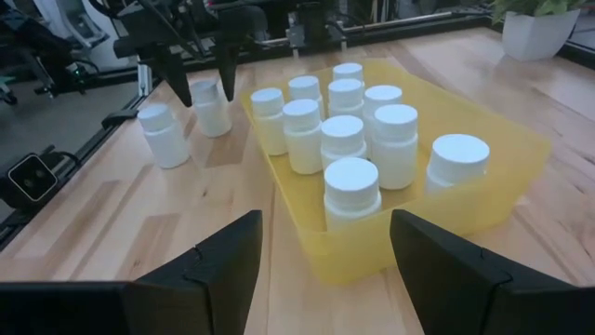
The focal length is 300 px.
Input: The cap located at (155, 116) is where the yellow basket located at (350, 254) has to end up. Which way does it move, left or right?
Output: left
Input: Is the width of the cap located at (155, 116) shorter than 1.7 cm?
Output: nope
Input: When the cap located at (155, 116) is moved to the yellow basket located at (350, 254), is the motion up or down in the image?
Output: down
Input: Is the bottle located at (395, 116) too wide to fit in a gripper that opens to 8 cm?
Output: nope
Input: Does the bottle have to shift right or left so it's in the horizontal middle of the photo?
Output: left
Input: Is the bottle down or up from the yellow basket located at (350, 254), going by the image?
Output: up
